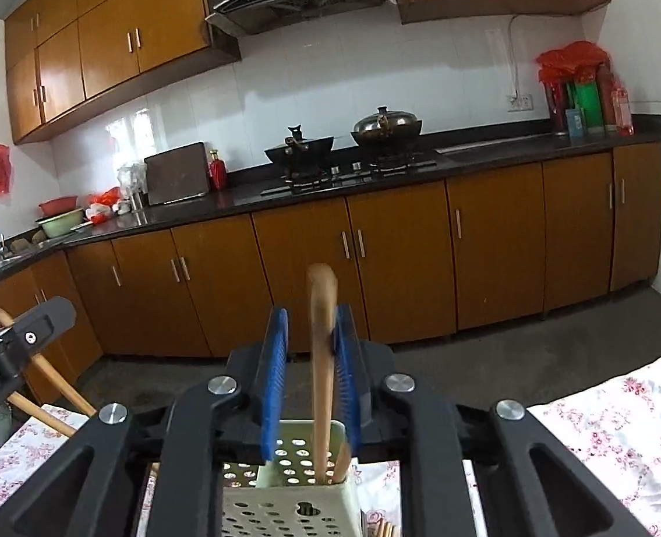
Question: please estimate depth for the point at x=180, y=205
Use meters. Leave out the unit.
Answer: 1.732

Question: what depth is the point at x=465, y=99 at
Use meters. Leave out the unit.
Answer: 1.656

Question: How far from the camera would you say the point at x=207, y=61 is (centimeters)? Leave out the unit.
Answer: 154.0

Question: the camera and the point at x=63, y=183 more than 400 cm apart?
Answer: nope

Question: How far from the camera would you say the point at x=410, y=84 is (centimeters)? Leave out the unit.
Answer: 166.1

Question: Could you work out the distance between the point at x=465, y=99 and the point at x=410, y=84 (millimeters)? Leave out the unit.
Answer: 305

